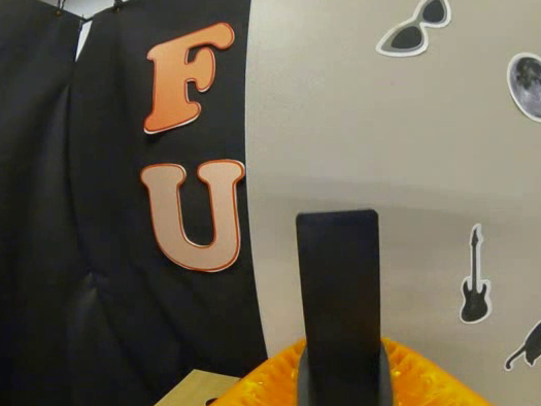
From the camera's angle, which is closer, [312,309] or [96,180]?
[312,309]

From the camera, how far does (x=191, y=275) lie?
2.558ft

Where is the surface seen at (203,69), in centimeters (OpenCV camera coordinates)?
(-17.8, -36.1, 73.7)

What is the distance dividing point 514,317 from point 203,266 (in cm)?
66.9

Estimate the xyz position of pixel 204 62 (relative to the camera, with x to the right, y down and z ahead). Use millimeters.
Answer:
(-178, -384, 736)

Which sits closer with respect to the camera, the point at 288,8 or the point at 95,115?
the point at 288,8

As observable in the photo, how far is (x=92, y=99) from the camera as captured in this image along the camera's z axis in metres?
0.854

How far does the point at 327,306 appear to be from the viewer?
13.5cm

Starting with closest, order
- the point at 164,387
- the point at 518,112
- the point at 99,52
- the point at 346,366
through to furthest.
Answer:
the point at 346,366, the point at 518,112, the point at 164,387, the point at 99,52

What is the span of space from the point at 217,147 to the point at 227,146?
24mm

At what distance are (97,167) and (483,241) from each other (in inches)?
35.80

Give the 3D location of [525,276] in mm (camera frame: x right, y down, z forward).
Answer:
(175, 63, 176)

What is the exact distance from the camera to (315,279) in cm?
13.8

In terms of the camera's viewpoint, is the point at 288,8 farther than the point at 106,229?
No

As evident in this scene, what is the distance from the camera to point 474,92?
17.4cm

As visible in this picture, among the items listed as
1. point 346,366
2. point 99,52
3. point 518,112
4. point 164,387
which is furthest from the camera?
point 99,52

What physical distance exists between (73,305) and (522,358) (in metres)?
0.847

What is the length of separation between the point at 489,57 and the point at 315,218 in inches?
7.01

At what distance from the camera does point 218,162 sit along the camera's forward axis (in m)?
0.713

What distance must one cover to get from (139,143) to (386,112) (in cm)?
75.5

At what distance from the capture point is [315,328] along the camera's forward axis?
0.442 ft

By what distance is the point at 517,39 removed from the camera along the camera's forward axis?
0.160 meters

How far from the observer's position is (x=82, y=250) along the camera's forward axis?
757 millimetres
